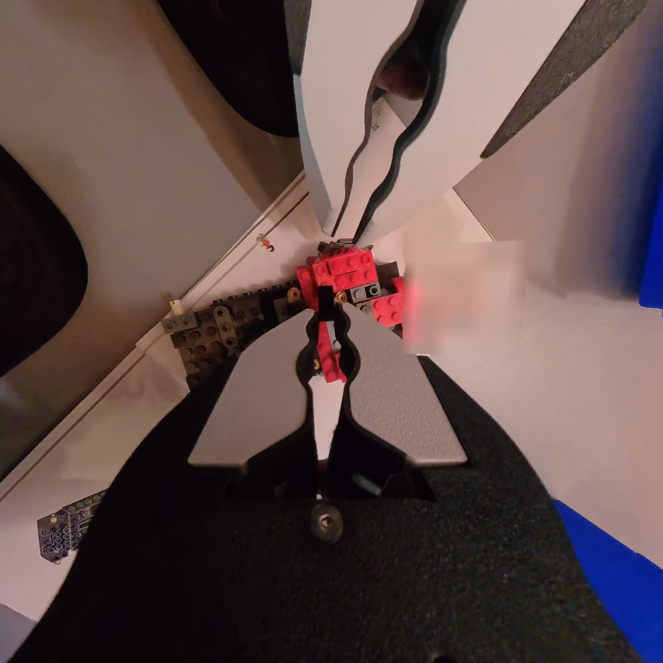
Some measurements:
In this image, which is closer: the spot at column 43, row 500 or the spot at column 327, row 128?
Between the spot at column 43, row 500 and the spot at column 327, row 128, the one that comes first in depth is the spot at column 327, row 128.
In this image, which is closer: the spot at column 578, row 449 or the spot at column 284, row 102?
Between the spot at column 578, row 449 and the spot at column 284, row 102, the one that comes first in depth is the spot at column 284, row 102.
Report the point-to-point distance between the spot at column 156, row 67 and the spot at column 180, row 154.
Measured in 3D, the distance from the spot at column 156, row 67 to the spot at column 180, row 154 is 3.9 cm.
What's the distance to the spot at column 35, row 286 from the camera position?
Looking through the camera, the spot at column 35, row 286 is about 13.3 cm away.
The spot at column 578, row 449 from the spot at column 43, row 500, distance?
The actual distance between the spot at column 578, row 449 and the spot at column 43, row 500 is close to 35.9 cm.
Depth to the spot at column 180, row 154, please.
From the viewpoint of this photo, the spot at column 180, row 154 is 14.4 cm away.
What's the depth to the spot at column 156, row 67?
From where the picture was taken, the spot at column 156, row 67 is about 13.7 cm away.
